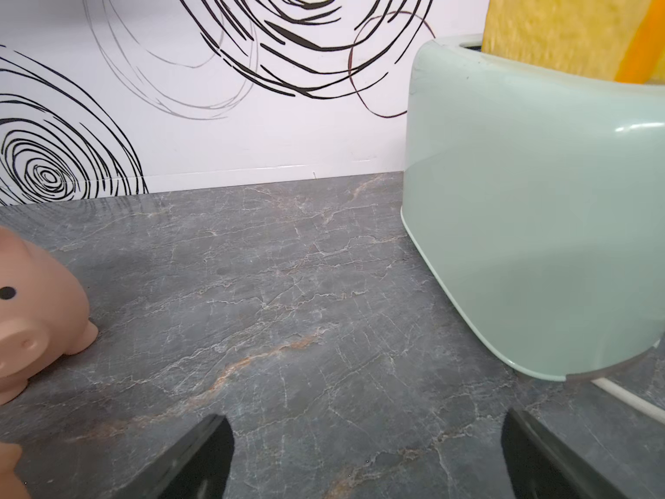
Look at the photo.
Operator: How far forward until the jaws are level with the peach-tan piggy bank at (23,301)? Tell me briefly.
Robot: Estimated 94 millimeters.
Operator: gripper to the peach-tan piggy bank at (23,301): go left or go right? Tell me briefly.
Robot: Left for the peach-tan piggy bank at (23,301).
